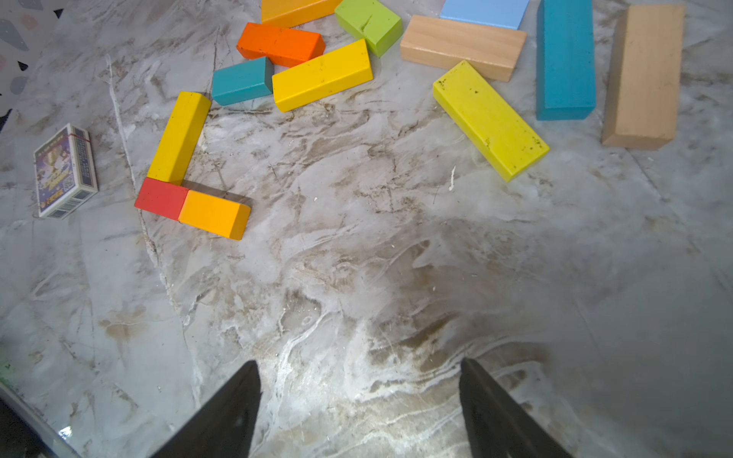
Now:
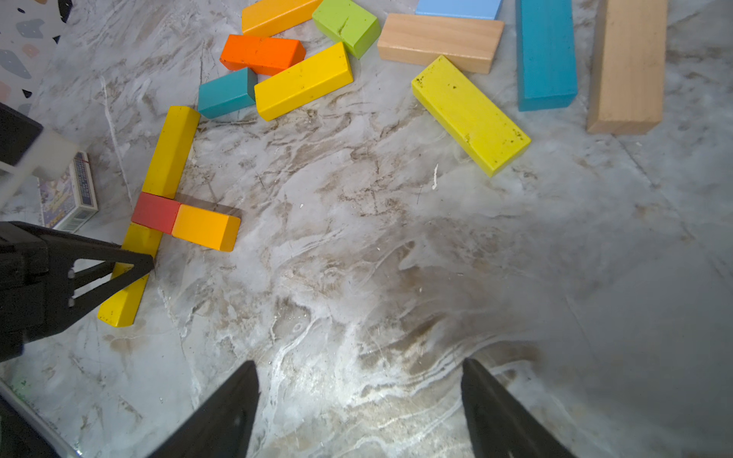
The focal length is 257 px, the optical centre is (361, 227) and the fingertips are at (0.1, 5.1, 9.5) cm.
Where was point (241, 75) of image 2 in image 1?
[258, 64]
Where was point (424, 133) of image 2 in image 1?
[442, 135]
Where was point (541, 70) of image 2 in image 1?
[561, 81]
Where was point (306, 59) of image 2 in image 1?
[326, 53]
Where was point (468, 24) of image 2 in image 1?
[491, 32]
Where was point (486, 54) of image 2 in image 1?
[509, 62]
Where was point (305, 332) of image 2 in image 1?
[314, 325]
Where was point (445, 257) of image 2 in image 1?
[459, 257]
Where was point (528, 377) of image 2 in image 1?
[538, 378]
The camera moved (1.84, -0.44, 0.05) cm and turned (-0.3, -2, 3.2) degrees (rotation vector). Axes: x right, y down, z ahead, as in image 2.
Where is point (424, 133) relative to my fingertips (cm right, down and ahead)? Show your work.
Match in image 1: (442, 135)
Lens distortion: small
Without the rotation = (442, 135) rotated by (0.3, 2, -3.2) degrees = (447, 128)
Disparity in x = 447 - 424 = 23 px
Pixels from centre = 447 - 361 = 86 px
Depth = (focal length * move right - pixels from centre * move ahead) / disparity = (257 * 1.84 - 86 * 0.05) / 23 = (472.88 - 4.3) / 23 = 468.58 / 23 = 20.4 cm
Right of the camera: about 5.0 cm
Down from the camera: about -7.0 cm
From the fingertips = (right, down, depth) - fingertips = (5.0, -7.0, 20.4) - (0.1, 5.1, 9.5) = (4.9, -12.1, 10.9) cm
Is that point where the fingertips would close? no
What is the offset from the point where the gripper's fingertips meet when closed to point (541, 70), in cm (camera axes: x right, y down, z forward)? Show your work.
Match in image 1: (561, 81)
Lens distortion: small
Without the rotation = (561, 81) rotated by (0.3, 2, -3.2) degrees = (568, 64)
Disparity in x = 568 - 541 = 27 px
Pixels from centre = 568 - 361 = 207 px
Depth = (focal length * move right - pixels from centre * move ahead) / disparity = (257 * 1.84 - 207 * 0.05) / 27 = (472.88 - 10.35) / 27 = 462.53 / 27 = 17.1 cm
Right of the camera: about 12.0 cm
Down from the camera: about -9.8 cm
From the fingertips = (right, down, depth) - fingertips = (12.0, -9.8, 17.1) - (0.1, 5.1, 9.5) = (11.9, -14.9, 7.6) cm
Is that point where the fingertips would close? no
